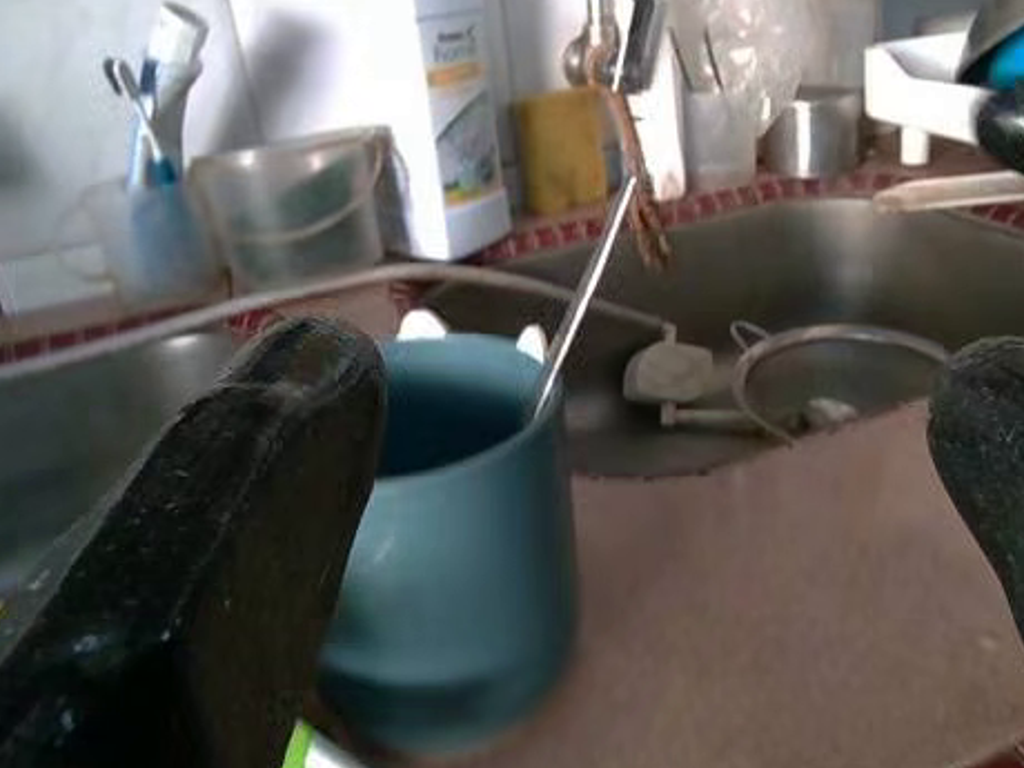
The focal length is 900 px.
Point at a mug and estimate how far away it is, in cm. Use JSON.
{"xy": [450, 533], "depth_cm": 20.6}
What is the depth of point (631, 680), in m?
0.259
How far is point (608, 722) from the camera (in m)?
0.246
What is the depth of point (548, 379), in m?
0.234
